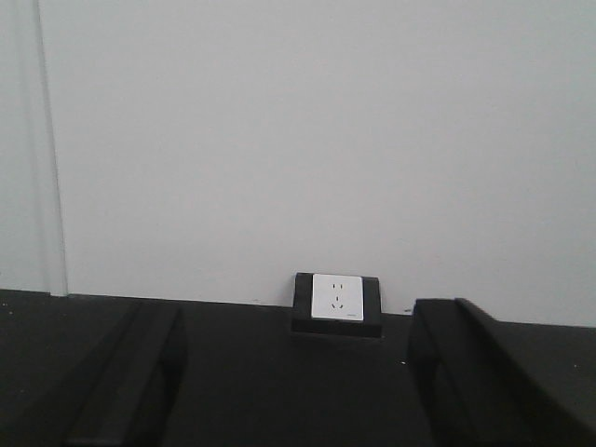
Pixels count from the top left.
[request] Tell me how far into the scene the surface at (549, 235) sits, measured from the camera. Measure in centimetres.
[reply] 77.2 centimetres
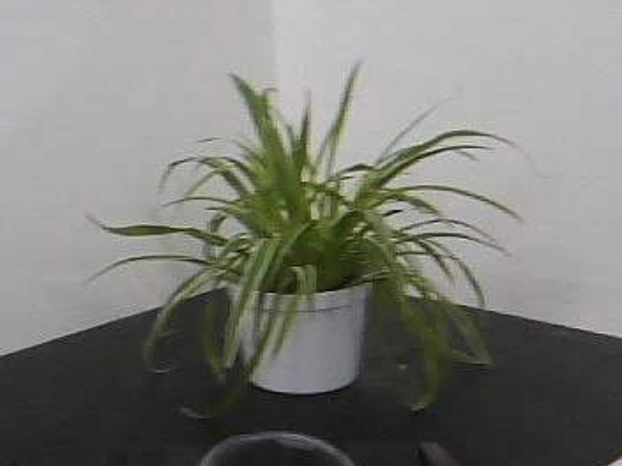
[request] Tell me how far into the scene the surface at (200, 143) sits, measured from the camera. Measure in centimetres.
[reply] 140.3 centimetres
